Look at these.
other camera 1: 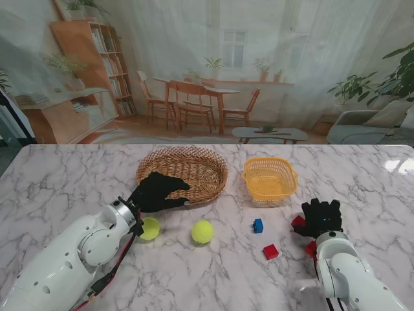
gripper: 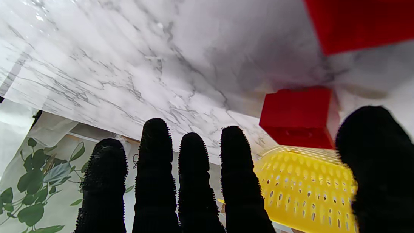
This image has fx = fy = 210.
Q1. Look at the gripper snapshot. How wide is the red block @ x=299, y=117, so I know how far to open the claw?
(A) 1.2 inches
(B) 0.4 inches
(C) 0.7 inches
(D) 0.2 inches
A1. (A) 1.2 inches

